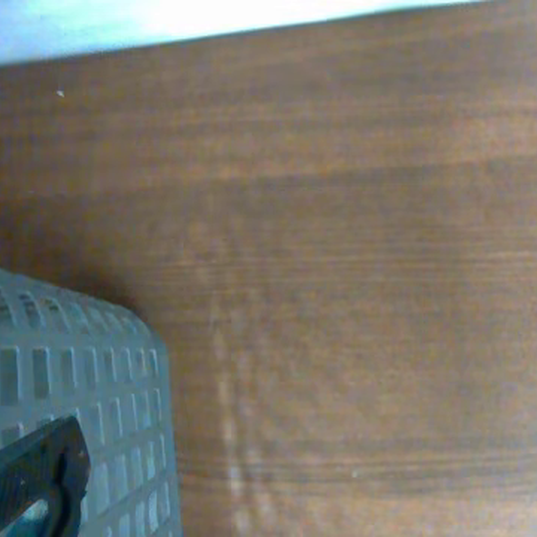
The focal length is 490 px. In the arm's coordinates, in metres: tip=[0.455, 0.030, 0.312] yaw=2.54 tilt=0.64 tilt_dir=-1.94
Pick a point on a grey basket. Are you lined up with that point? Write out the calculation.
Grey basket: at (39, 355)
Spot straight below the gripper: (391, 371)
Gap right in the picture ~ -0.181 m
Gap up in the picture ~ 0.013 m
Picture right, in the arm's axes = (cos(yaw), sin(yaw)) = (cos(2.54), sin(2.54)) = (-0.824, 0.566)
Picture up, in the arm's axes = (-sin(yaw), cos(yaw)) = (-0.566, -0.824)
Move = gap right * picture right + gap up * picture up = -0.181 * (-0.824, 0.566) + 0.013 * (-0.566, -0.824) = (0.142, -0.113) m
Goal = tip + move = (0.455, 0.030) + (0.142, -0.113) = (0.597, -0.083) m
Distance to move = sqrt(0.142**2 + (-0.113)**2) = 0.181 m
Lined up (within 0.02 m)? 0.181 >= 0.02, so no
